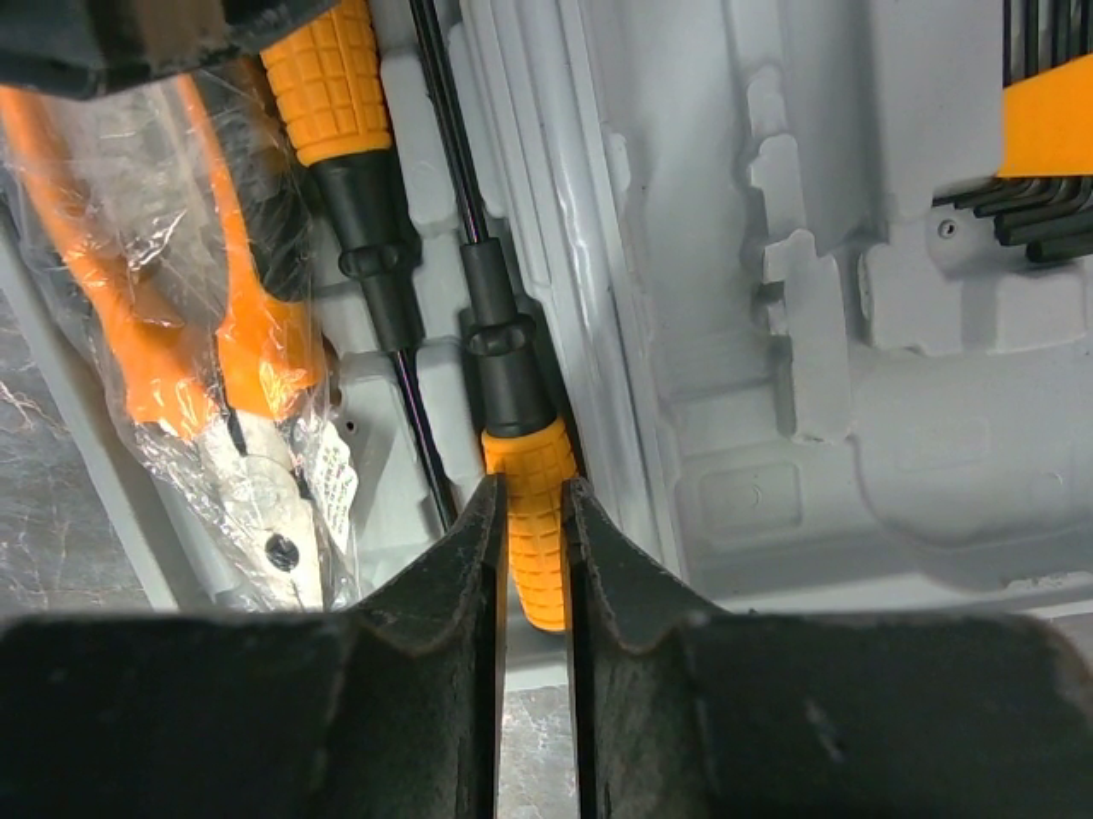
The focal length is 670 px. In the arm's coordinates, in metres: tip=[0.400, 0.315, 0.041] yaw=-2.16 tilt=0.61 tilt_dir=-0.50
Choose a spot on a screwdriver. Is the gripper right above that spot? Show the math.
Screwdriver: pixel (516, 463)
Spot straight below the gripper: (534, 487)
Error right in the picture: about -0.004 m
Error up in the picture: about 0.006 m
Picture right, in the arm's axes = (cos(yaw), sin(yaw)) = (cos(-2.16), sin(-2.16)) = (-0.556, -0.831)
Picture up, in the arm's axes = (-sin(yaw), cos(yaw)) = (0.831, -0.556)
Move = error right * picture right + error up * picture up = -0.004 * (-0.556, -0.831) + 0.006 * (0.831, -0.556) = (0.007, 0.000) m
Goal = tip + move = (0.400, 0.315) + (0.007, 0.000) = (0.407, 0.315) m
Distance to move = sqrt(0.007^2 + 0.000^2) = 0.007 m
Lined up (within 0.02 m)? 0.007 < 0.02, so yes
